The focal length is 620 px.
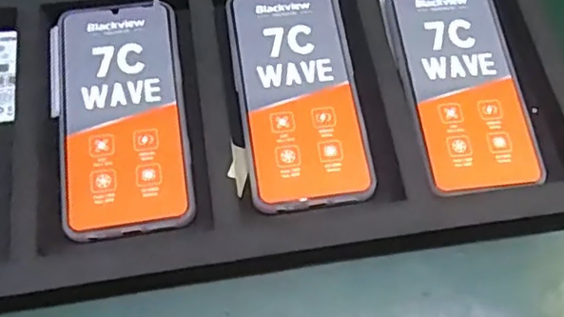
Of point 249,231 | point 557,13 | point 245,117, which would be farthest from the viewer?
point 557,13

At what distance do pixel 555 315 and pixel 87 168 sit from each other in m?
0.302

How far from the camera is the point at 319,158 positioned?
39.9 cm

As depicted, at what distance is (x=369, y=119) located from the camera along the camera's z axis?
409 millimetres

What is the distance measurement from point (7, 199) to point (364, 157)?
0.721 ft

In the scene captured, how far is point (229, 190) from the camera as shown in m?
0.382

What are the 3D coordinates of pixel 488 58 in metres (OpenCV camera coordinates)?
(0.145, -0.070, 0.433)

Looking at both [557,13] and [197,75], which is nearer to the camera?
[197,75]

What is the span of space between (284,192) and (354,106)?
7.6cm

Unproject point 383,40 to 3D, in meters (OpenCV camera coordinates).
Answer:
(0.071, -0.083, 0.434)

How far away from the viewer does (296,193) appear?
392 millimetres

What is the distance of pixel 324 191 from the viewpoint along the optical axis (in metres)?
0.394

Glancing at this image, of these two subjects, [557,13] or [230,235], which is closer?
[230,235]

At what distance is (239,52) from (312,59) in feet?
0.166

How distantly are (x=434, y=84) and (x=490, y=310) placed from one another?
15.3cm

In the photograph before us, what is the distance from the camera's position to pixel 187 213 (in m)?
0.389

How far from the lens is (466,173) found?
397 mm

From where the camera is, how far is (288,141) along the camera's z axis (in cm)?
40.3

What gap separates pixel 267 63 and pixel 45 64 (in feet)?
0.498

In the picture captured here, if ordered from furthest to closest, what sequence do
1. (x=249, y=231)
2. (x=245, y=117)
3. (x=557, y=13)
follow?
(x=557, y=13) > (x=245, y=117) > (x=249, y=231)

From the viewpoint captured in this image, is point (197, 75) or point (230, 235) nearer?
point (230, 235)

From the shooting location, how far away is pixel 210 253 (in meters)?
0.367

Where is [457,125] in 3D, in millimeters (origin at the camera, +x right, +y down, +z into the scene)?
(116, -22, 410)
